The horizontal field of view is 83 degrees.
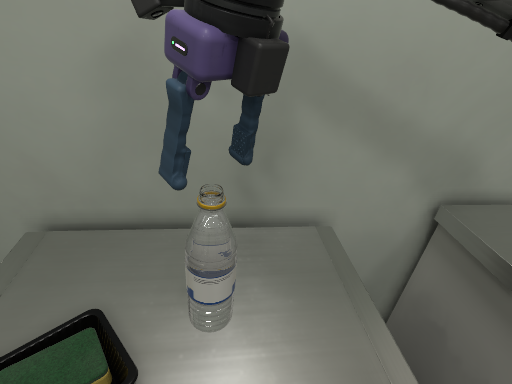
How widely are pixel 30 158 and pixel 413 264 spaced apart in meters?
0.90

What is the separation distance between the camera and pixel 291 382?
0.35 metres

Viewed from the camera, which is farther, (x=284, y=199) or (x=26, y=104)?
(x=284, y=199)

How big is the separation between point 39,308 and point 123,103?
12.82 inches

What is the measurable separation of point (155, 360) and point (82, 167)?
35.0 cm

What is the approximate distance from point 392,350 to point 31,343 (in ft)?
1.49

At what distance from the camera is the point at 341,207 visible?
2.126ft

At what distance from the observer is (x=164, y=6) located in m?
0.23

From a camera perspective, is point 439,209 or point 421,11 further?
point 439,209

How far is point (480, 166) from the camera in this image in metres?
0.64

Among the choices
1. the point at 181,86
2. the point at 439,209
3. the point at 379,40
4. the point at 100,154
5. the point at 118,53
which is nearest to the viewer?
the point at 181,86

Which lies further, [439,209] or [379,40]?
[439,209]

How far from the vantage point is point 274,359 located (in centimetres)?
37.6

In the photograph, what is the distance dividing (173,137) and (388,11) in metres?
0.42

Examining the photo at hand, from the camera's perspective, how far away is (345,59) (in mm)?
480

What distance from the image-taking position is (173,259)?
1.666ft

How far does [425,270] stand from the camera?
0.74 metres

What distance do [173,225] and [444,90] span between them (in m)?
0.58

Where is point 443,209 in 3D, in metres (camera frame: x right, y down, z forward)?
(0.425, 0.040, 0.658)

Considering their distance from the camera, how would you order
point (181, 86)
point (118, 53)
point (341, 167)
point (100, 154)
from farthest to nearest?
point (341, 167) → point (100, 154) → point (118, 53) → point (181, 86)

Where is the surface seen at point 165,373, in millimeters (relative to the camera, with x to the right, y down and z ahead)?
(-109, 219, 351)

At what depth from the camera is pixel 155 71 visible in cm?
45.2

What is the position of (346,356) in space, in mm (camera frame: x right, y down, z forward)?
(121, 219, 388)
